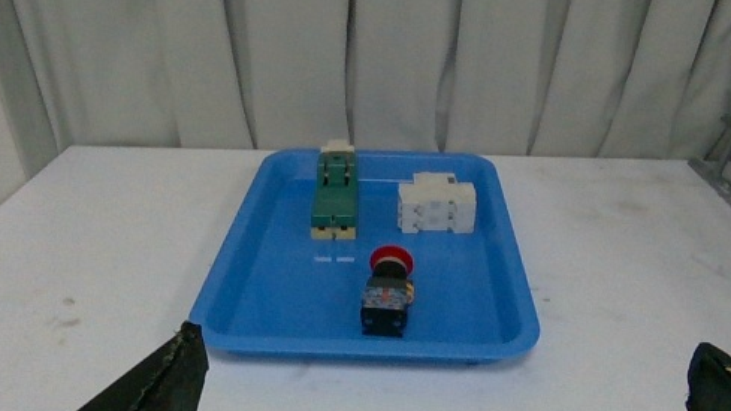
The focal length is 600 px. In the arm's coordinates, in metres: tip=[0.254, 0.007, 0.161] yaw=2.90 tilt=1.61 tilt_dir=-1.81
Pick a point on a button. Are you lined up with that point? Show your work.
Button: at (387, 289)
Going straight down, the gripper lands: below the picture
Error right in the picture: about 0.002 m
Error up in the picture: about 0.319 m
Picture right, in the arm's axes = (cos(yaw), sin(yaw)) = (cos(2.90), sin(2.90)) = (-0.971, 0.239)
Picture up, in the arm's axes = (-sin(yaw), cos(yaw)) = (-0.239, -0.971)
Move = error right * picture right + error up * picture up = 0.002 * (-0.971, 0.239) + 0.319 * (-0.239, -0.971) = (-0.078, -0.309) m
New position = tip + move = (0.254, 0.007) + (-0.078, -0.309) = (0.176, -0.302) m
Distance to move = sqrt((-0.078)^2 + (-0.309)^2) = 0.319 m
Lined up (within 0.02 m)? 0.319 >= 0.02, so no
